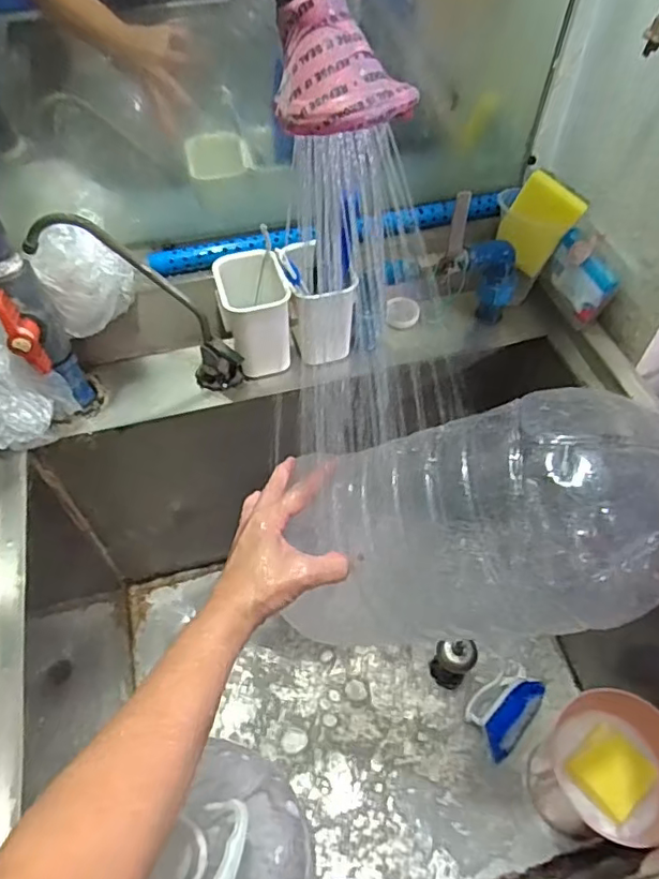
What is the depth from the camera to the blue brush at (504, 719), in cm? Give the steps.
Opposite edges: (542, 681), (491, 759)
Physical size parallel to the image plane ≈ 12.6 cm
Apparent size = √((542 - 491)² + (759 - 681)²) = 93 px
Focal length ≈ 610 px
Distance = focal length × physical size / apparent size = 610 × 12.6 / 93 = 82.6 cm
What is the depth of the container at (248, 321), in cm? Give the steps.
Opposite edges: (245, 251), (270, 376)
Physical size parallel to the image plane ≈ 14.1 cm
Apparent size = √((270 - 245)² + (376 - 251)²) = 127 px
Distance = focal length × physical size / apparent size = 610 × 14.1 / 127 = 67.7 cm
